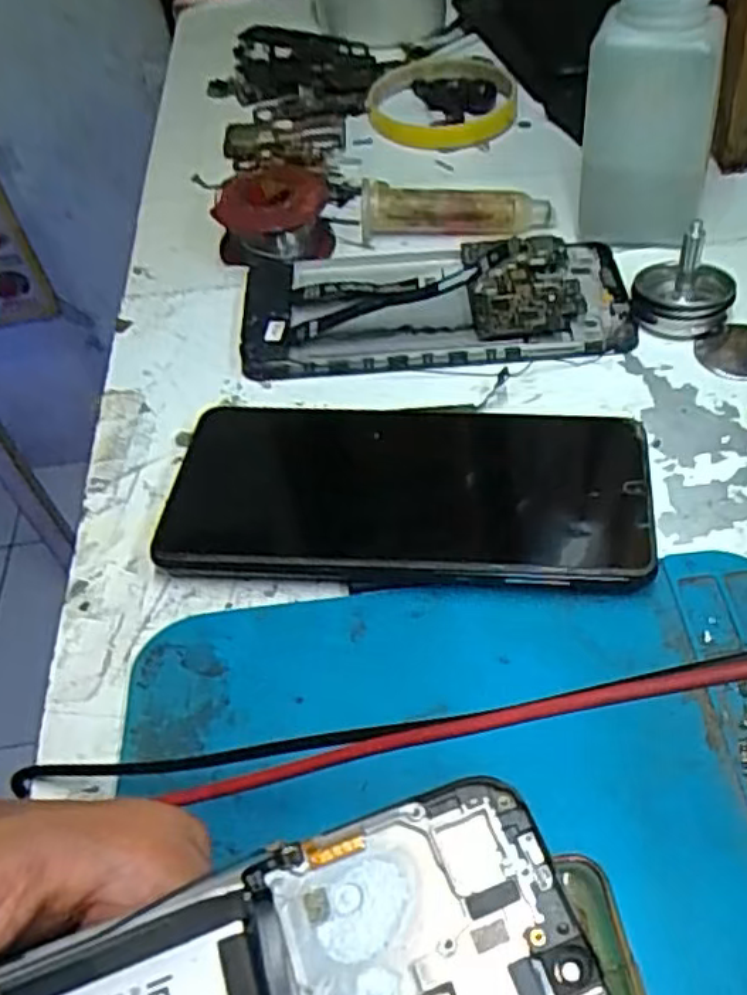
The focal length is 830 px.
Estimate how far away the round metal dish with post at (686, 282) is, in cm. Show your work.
Edge pixels: (698, 219), (661, 338)
Actual span ≈ 5.0 cm
Span in pixels = √((698 - 661)² + (338 - 219)²) = 125 px
Depth = focal length × actual span / span in pixels = 830 × 5.0 / 125 = 33.2 cm
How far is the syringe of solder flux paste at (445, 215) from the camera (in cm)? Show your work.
Edge pixels: (361, 211), (553, 211)
Actual span ≈ 8.9 cm
Span in pixels = 553 - 361 = 192 px
Depth = focal length × actual span / span in pixels = 830 × 8.9 / 192 = 38.5 cm
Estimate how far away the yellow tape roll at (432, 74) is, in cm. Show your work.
Edge pixels: (366, 104), (517, 104)
Actual span ≈ 8.5 cm
Span in pixels = 517 - 366 = 151 px
Depth = focal length × actual span / span in pixels = 830 × 8.5 / 151 = 46.7 cm
